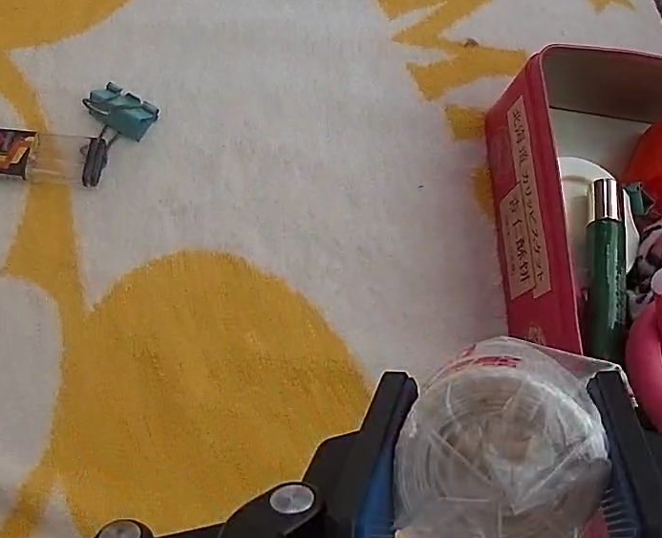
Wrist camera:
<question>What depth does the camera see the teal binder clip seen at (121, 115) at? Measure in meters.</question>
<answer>0.255m</answer>
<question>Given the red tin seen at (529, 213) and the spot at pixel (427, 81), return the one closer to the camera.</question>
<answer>The red tin seen at (529, 213)</answer>
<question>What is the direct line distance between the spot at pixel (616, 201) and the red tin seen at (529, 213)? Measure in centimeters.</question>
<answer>4.7cm</answer>
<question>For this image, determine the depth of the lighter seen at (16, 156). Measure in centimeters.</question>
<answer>24.4cm</answer>
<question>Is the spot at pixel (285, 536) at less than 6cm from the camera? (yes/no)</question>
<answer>No</answer>
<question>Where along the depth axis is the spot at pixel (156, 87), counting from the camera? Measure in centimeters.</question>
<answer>27.4cm</answer>
